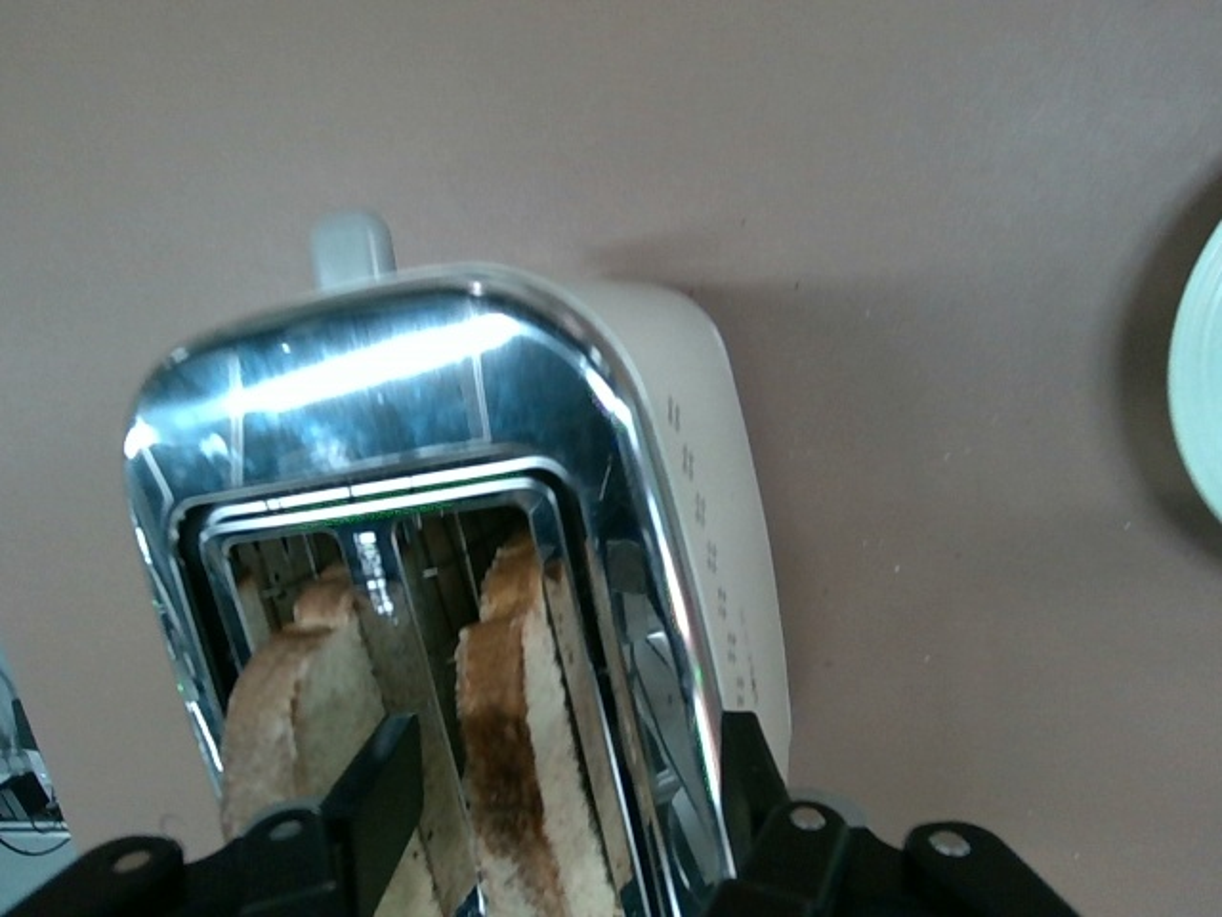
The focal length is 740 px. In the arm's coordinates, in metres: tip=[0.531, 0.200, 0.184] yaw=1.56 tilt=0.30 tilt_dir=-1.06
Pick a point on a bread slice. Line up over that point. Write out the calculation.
Bread slice: at (541, 854)
Spot straight below the gripper: (570, 746)
Error right in the image ≈ -0.001 m
Error up in the image ≈ -0.012 m
Image right, in the arm's axes = (cos(yaw), sin(yaw)) = (cos(1.56), sin(1.56)) = (0.011, 1.000)
Image up, in the arm's axes = (-sin(yaw), cos(yaw)) = (-1.000, 0.011)
Move = error right × image right + error up × image up = -0.001 × (0.011, 1.000) + (-0.012) × (-1.000, 0.011) = (0.012, -0.001) m
Goal = tip + move = (0.531, 0.200) + (0.012, -0.001) = (0.543, 0.199) m
Distance to move = √(0.012² + (-0.001)²) = 0.012 m
Lined up before moving (within 0.02 m)? 0.012 < 0.02, so yes
